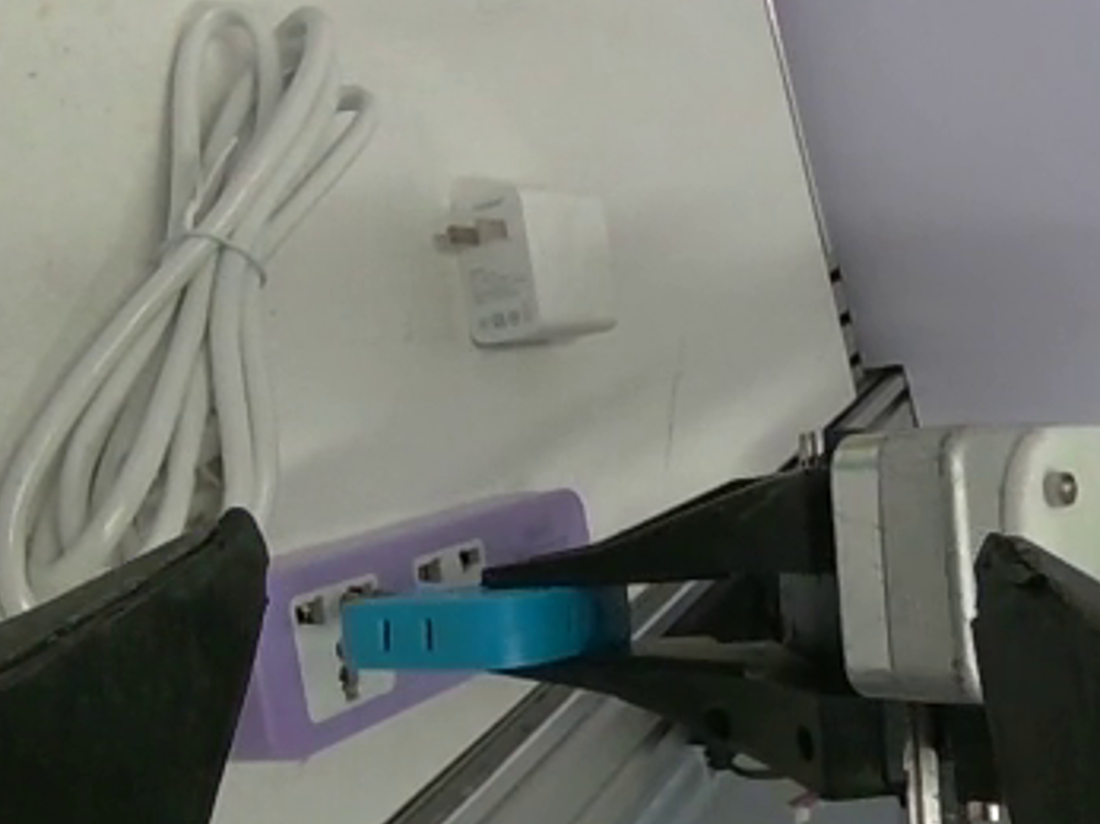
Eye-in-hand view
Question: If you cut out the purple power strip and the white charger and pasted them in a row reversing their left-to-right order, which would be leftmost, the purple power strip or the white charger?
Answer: The white charger

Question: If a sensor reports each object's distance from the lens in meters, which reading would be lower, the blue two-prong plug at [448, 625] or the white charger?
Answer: The blue two-prong plug

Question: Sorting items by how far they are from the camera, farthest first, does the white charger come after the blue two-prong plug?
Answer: No

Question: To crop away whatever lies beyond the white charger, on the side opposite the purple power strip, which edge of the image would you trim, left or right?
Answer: Right

